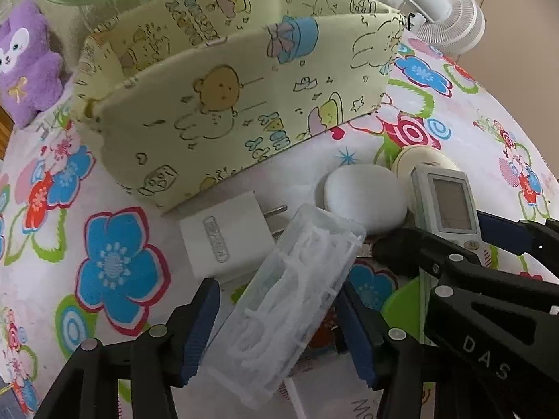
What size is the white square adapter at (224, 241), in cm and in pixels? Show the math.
Real span: about 4.5 cm
Opposite edges: (188, 256), (267, 224)
Span in pixels = sqrt((267 - 188)^2 + (256 - 224)^2) = 85 px
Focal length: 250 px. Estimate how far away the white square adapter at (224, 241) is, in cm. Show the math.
Depth = focal length * real span / span in pixels = 250 * 4.5 / 85 = 13.2 cm
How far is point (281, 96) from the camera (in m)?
0.116
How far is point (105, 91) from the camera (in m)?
0.103
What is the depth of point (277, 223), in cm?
15.4
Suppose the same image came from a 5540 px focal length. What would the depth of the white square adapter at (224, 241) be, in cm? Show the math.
Depth = focal length * real span / span in pixels = 5540 * 4.5 / 85 = 293.3 cm
